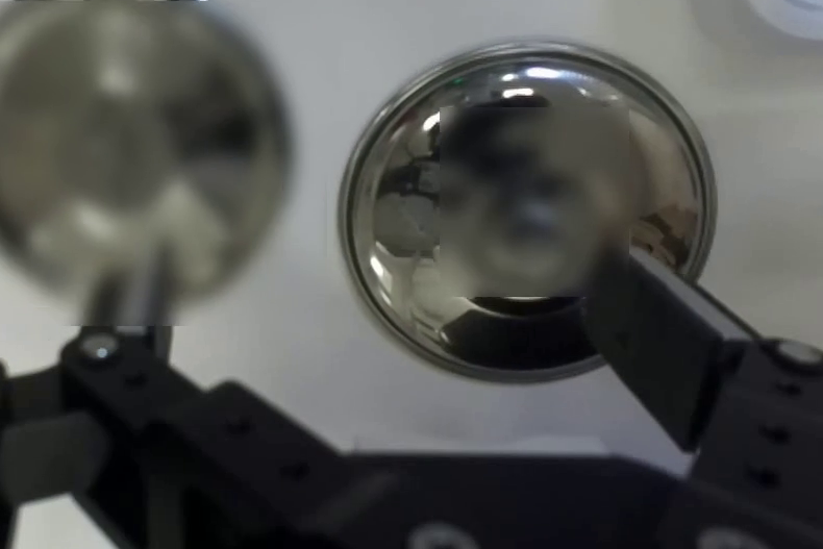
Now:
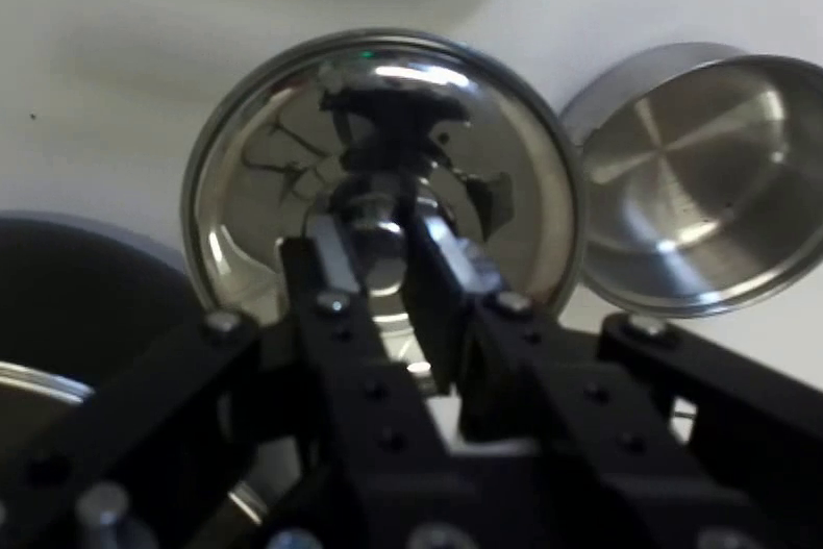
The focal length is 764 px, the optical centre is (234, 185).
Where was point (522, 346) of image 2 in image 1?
on the gripper
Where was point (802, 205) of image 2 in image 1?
out of view
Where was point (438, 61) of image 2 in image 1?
out of view
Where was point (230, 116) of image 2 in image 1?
out of view
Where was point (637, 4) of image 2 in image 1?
out of view
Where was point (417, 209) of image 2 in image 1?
moved
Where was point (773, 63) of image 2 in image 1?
out of view
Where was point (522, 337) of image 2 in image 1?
on the gripper
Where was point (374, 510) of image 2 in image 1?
on the gripper
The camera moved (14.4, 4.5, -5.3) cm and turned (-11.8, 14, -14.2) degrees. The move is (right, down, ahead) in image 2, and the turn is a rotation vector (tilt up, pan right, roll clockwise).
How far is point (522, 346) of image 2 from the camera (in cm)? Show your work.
In image 1: it moves with the camera, so can't triangulate
Depth by eye ≈ 11.6 cm
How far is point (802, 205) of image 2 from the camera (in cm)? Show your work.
In image 1: out of view, so can't triangulate
Depth by eye ≈ 27.3 cm
